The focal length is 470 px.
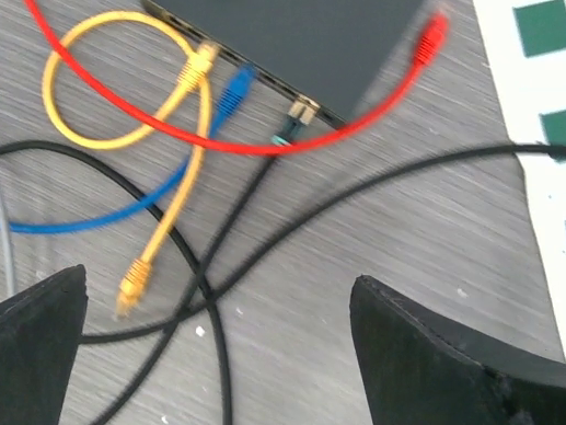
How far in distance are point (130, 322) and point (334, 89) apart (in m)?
0.198

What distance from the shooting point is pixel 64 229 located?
0.292 metres

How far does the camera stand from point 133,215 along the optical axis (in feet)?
1.007

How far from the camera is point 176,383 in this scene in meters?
0.300

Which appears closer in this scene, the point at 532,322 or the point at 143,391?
the point at 143,391

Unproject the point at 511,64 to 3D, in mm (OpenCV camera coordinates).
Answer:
(150, -98, 338)

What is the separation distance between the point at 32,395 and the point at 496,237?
0.301 meters

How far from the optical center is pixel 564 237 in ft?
1.088

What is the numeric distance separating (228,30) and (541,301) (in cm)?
26.7

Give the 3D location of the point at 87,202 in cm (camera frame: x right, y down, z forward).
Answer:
(-13.2, -0.7, 30.5)

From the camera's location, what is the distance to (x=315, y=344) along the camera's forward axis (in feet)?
1.021

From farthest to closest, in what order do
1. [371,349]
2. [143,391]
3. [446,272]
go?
1. [446,272]
2. [143,391]
3. [371,349]

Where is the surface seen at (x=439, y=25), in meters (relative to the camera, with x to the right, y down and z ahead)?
(0.101, -0.122, 0.329)

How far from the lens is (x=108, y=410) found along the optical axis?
29.1cm

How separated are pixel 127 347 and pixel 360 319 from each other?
209mm

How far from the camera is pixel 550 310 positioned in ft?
1.076

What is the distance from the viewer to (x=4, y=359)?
0.088 meters

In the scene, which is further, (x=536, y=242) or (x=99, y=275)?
(x=536, y=242)

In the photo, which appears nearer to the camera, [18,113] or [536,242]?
[18,113]

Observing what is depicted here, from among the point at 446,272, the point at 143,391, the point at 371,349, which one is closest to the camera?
the point at 371,349

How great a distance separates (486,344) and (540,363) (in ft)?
0.038

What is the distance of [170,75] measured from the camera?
317 mm

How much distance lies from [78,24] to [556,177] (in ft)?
1.105
